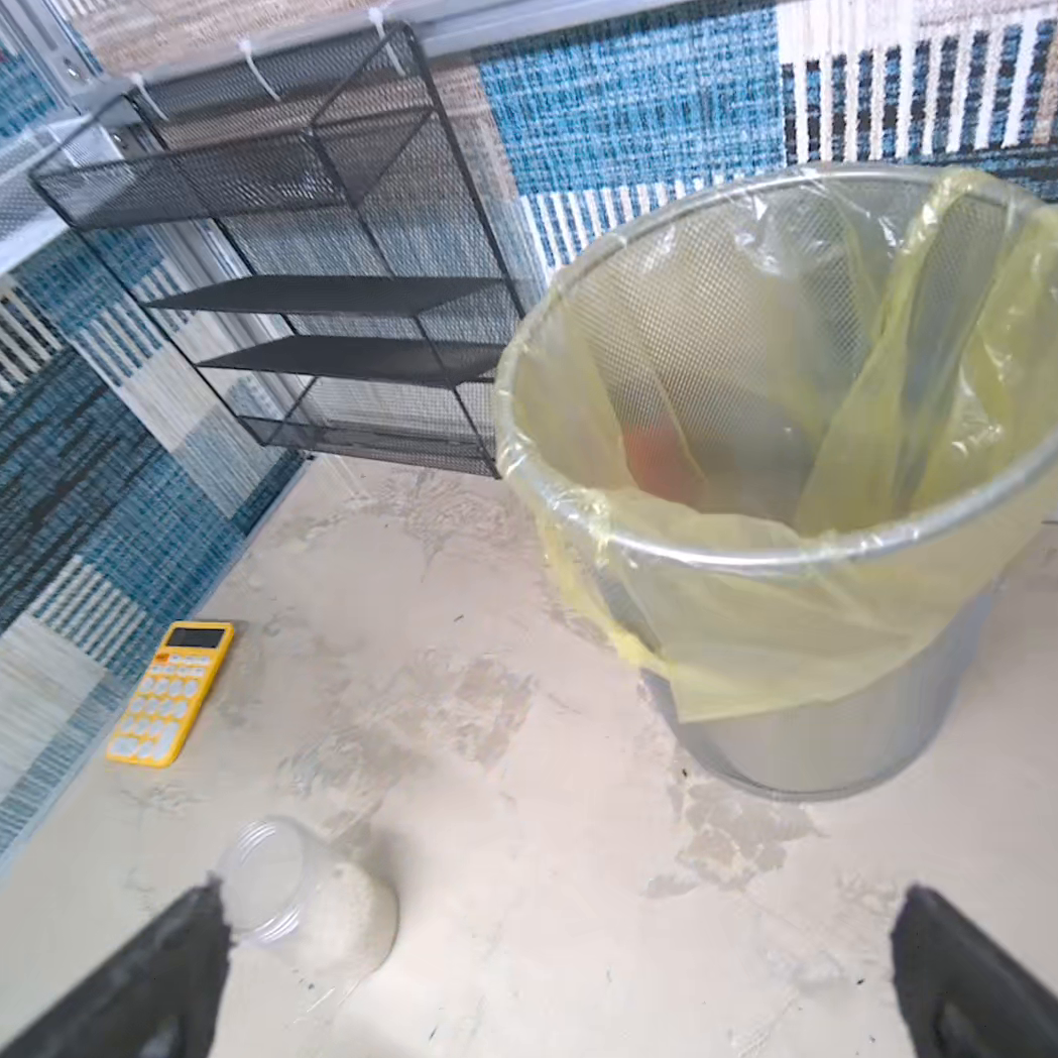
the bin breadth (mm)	254
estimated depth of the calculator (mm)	664
